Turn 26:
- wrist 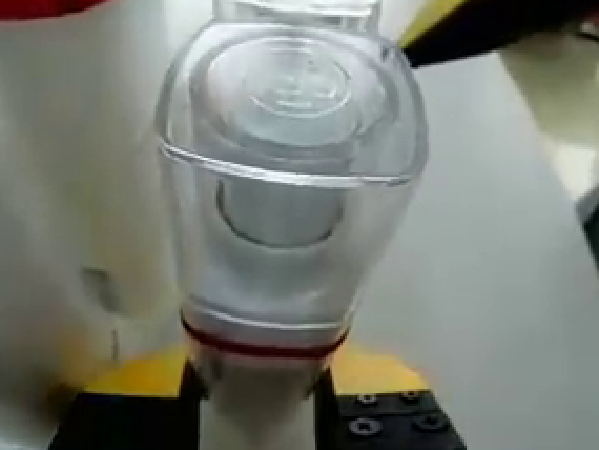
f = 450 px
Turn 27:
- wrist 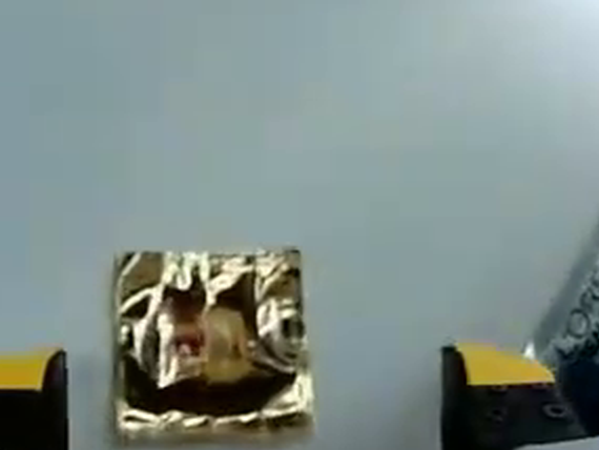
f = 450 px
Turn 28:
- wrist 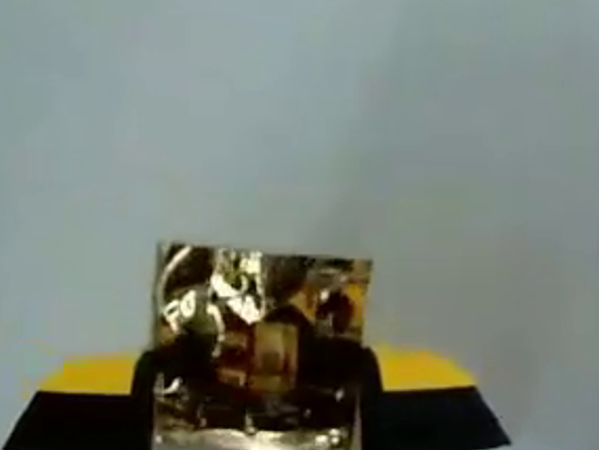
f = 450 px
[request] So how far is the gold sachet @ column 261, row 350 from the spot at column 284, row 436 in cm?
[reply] Roughly 3 centimeters.
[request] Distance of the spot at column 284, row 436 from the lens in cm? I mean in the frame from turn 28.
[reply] 12 centimeters or so.
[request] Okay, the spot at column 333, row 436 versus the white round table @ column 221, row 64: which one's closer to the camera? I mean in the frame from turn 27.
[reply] The spot at column 333, row 436 is in front.
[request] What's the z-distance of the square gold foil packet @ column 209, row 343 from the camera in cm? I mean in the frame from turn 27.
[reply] The camera is 14 centimeters from the square gold foil packet @ column 209, row 343.
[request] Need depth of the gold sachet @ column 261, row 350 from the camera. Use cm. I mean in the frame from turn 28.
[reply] Approximately 12 centimeters.
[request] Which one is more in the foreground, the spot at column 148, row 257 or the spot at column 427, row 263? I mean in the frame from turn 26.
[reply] That would be the spot at column 148, row 257.
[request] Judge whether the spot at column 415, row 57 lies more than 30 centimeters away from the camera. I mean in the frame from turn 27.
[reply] no
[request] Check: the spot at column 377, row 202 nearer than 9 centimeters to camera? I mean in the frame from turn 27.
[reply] no
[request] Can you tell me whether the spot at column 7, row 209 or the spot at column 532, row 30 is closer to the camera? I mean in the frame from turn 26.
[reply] The spot at column 7, row 209, by the look of it.
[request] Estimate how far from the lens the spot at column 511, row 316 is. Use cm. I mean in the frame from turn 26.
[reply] Approximately 17 centimeters.
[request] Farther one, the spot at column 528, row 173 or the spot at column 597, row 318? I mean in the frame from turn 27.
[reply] Looks like the spot at column 528, row 173.
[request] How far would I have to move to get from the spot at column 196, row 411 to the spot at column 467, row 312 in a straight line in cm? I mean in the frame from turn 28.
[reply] It's about 9 centimeters.
